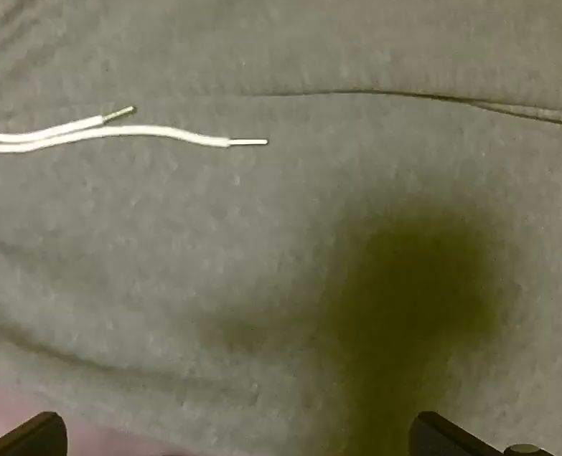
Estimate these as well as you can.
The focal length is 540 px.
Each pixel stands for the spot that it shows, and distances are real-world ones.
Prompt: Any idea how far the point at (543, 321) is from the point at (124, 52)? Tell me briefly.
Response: 30 cm

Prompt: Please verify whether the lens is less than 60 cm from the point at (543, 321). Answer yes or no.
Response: yes

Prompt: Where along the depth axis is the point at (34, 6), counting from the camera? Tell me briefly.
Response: The camera is 36 cm from the point at (34, 6).

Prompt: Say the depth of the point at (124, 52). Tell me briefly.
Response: 34 cm, roughly.

